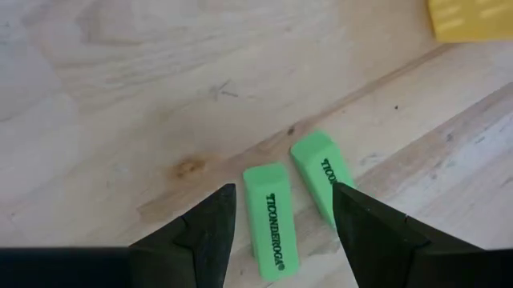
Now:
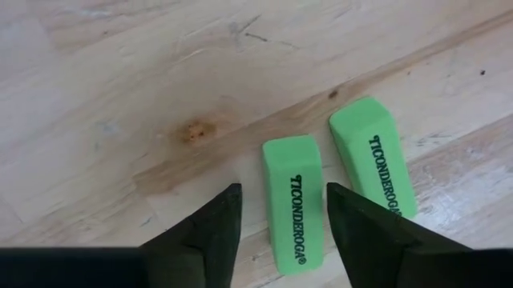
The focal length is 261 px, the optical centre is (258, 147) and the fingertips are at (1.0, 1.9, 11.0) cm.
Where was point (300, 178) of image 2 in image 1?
[273, 196]
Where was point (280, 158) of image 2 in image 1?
[257, 181]
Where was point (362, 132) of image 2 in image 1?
[315, 157]
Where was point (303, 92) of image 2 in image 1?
[268, 131]
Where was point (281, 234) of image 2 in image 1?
[262, 245]
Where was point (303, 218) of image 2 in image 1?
[279, 229]
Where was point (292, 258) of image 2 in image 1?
[273, 265]
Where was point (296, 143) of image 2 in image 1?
[267, 167]
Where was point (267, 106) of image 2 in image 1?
[242, 144]
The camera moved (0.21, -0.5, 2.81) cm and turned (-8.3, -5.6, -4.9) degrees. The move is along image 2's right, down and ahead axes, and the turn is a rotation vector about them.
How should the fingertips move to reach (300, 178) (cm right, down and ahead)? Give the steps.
Same point in image 1: (273, 196)
Lens distortion: small
Corrected for the turn = (273, 196) rotated by (8.3, 5.6, 4.9) degrees = (296, 160)
Parallax in y = 160 − 178 = -18 px
Pixels from centre = 160 − 147 = 13 px
Depth = (focal length × move down − pixels from centre × move ahead) / parallax = (261 × (-0.5) − 13 × 2.81) / (-18) = (-130.5 − 36.53) / (-18) = -167.03 / (-18) = 9.3 cm
Right of the camera = (x − centre x) × depth / focal length = (300 − 258) × 9.3 / 261 = 1.5 cm
Down from the camera = (y − centre y) × depth / focal length = (178 − 147) × 9.3 / 261 = 1.1 cm
Offset = (right, down, depth) − fingertips = (1.5, 1.1, 9.3) − (1.0, 1.9, 11.0) = (0.5, -0.8, -1.7) cm
If I closed now, would that point be between the fingertips? maybe
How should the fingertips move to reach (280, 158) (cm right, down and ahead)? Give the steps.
Same point in image 1: (257, 181)
Lens distortion: small
Corrected for the turn = (257, 181) rotated by (8.3, 5.6, 4.9) degrees = (281, 144)
Parallax in y = 144 − 158 = -14 px
Pixels from centre = 144 − 147 = -3 px
Depth = (focal length × move down − pixels from centre × move ahead) / parallax = (261 × (-0.5) − (-3) × 2.81) / (-14) = (-130.5 − (-8.43)) / (-14) = -122.07 / (-14) = 8.7 cm
Right of the camera = (x − centre x) × depth / focal length = (280 − 258) × 8.7 / 261 = 0.7 cm
Down from the camera = (y − centre y) × depth / focal length = (158 − 147) × 8.7 / 261 = 0.4 cm
Offset = (right, down, depth) − fingertips = (0.7, 0.4, 8.7) − (1.0, 1.9, 11.0) = (-0.3, -1.5, -2.3) cm
If I closed now, would that point be between the fingertips? no
